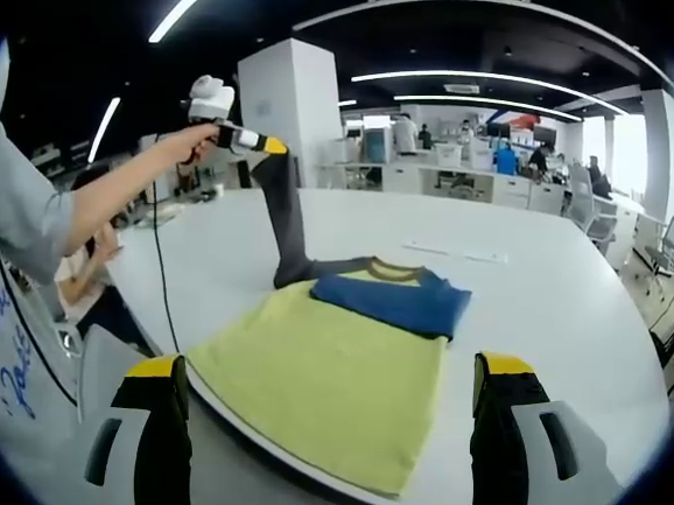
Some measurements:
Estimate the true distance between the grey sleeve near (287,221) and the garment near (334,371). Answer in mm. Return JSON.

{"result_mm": 278}

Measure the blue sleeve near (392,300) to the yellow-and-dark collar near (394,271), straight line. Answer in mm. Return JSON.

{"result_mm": 109}

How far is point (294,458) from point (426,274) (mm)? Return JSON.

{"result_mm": 431}

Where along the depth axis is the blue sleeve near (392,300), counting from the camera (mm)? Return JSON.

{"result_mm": 450}

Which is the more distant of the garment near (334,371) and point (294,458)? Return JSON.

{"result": "garment near (334,371)"}

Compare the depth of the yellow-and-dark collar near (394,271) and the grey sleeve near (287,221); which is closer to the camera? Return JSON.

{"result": "grey sleeve"}

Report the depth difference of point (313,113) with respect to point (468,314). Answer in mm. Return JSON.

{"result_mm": 2474}

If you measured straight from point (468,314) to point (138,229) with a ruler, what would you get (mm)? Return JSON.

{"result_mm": 1659}

